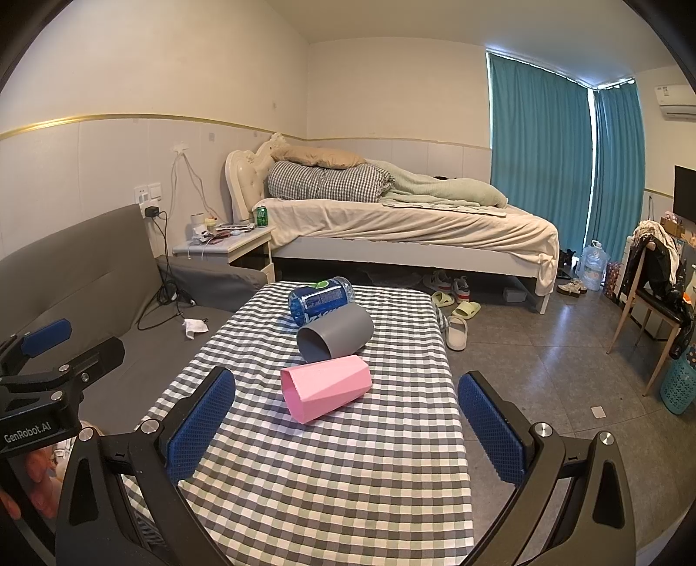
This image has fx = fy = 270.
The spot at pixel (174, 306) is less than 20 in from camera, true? No
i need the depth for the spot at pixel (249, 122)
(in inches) Somewhere near 63.7 in.
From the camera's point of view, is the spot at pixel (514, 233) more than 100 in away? No
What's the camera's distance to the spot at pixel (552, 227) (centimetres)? The depth is 123.4 cm.
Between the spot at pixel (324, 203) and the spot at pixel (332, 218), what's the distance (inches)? About 4.6 in apart.
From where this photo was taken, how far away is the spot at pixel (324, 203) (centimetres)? About 154.2 cm from the camera.
